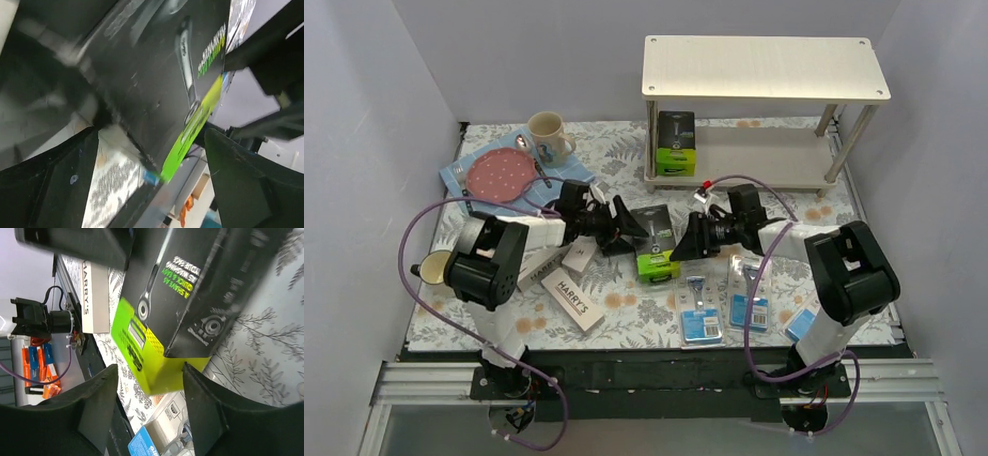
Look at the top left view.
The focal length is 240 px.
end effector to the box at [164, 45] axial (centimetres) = 0.5
